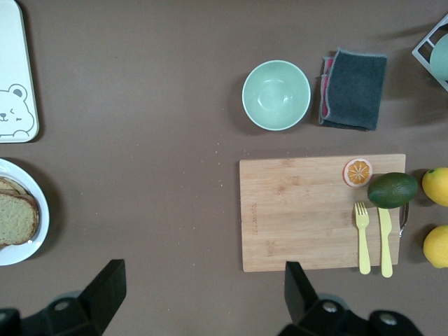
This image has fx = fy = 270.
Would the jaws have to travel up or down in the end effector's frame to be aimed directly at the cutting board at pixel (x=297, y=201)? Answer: down
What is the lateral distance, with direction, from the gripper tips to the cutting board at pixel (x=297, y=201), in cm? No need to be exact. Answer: right 16
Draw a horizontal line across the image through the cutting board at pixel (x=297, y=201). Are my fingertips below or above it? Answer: below
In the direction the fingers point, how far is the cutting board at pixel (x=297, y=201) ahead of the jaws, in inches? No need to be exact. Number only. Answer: 15
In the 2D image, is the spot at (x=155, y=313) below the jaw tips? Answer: yes
